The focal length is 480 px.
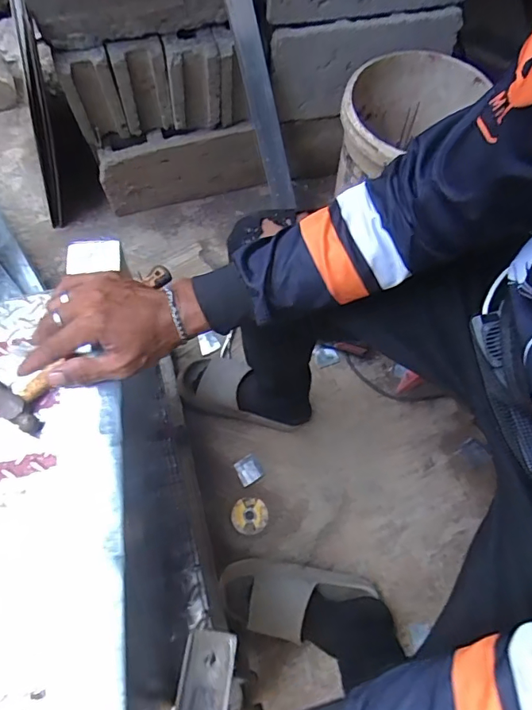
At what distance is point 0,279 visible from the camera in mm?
1010

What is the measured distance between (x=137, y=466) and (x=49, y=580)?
0.169m

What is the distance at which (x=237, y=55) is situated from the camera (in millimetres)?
922

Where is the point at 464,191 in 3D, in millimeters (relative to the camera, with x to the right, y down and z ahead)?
(145, -121, 349)

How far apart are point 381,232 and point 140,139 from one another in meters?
0.851

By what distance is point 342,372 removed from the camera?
3.445ft

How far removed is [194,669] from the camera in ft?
1.443

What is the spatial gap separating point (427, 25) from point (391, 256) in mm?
822

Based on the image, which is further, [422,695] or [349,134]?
[349,134]

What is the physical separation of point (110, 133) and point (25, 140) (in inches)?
16.91

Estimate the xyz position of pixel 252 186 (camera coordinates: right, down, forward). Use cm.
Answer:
(-3.4, -44.9, 125.4)

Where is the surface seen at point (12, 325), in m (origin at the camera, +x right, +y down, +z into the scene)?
(-0.388, -0.047, 0.731)

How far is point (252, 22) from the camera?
0.867m

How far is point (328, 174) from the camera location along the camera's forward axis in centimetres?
129.1

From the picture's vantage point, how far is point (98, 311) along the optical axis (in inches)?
15.60

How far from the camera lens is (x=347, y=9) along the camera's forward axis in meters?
0.901

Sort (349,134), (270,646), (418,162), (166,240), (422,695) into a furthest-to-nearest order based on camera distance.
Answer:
1. (166,240)
2. (349,134)
3. (270,646)
4. (418,162)
5. (422,695)

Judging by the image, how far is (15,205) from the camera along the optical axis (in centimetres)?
122.0

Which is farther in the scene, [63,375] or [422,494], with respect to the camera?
[422,494]

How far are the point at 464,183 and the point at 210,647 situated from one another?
450 millimetres

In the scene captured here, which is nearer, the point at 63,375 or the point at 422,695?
the point at 422,695

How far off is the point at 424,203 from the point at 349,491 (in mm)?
691

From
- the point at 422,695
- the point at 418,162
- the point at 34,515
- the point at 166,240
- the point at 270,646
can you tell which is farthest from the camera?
the point at 166,240
